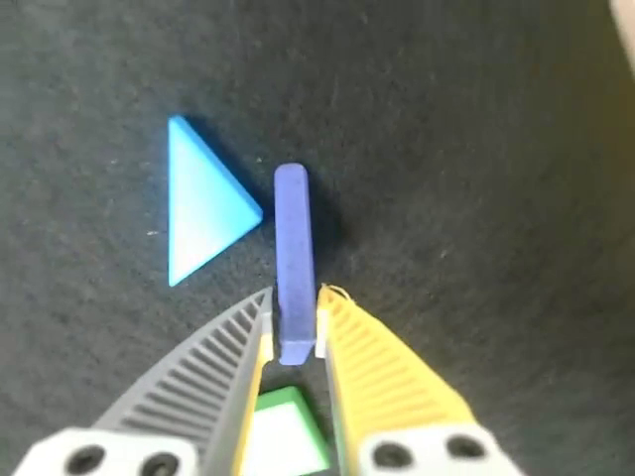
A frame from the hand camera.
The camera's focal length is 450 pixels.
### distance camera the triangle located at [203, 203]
11.8 cm.

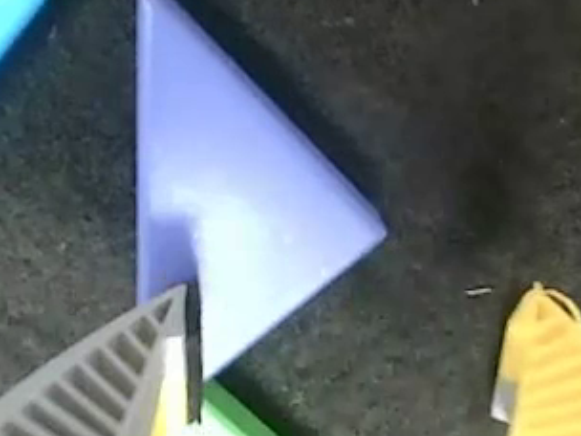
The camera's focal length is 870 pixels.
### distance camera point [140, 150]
11.2 cm.

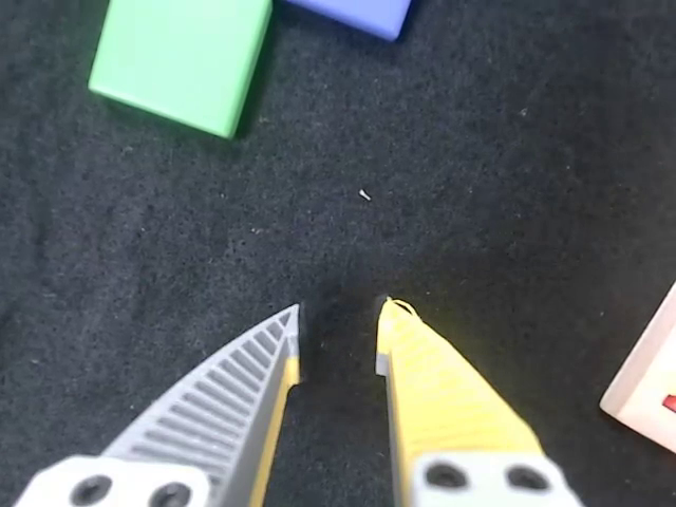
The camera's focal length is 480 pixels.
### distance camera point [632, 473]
14.8 cm.

